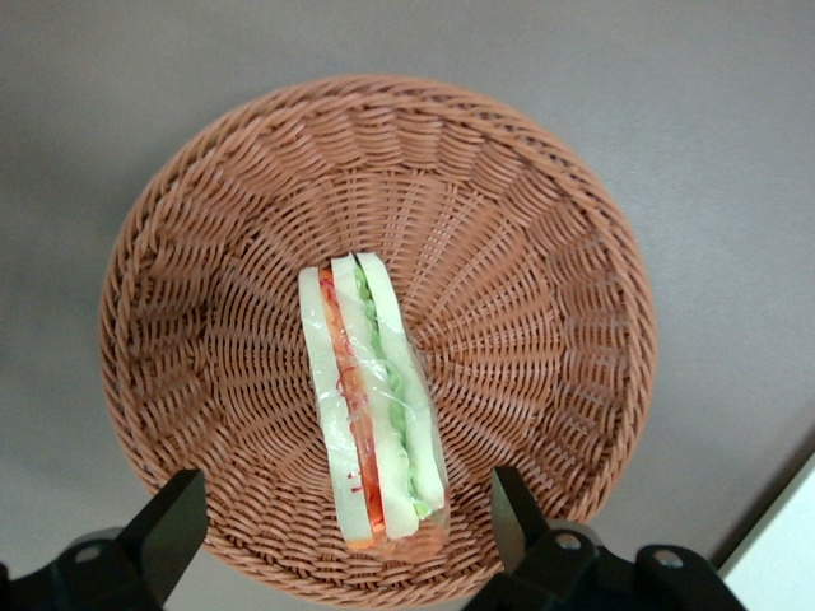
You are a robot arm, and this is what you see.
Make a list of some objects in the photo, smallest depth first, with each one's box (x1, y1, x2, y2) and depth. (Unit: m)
1. wrapped sandwich: [299, 253, 450, 560], 0.217 m
2. brown wicker basket: [101, 76, 655, 607], 0.290 m

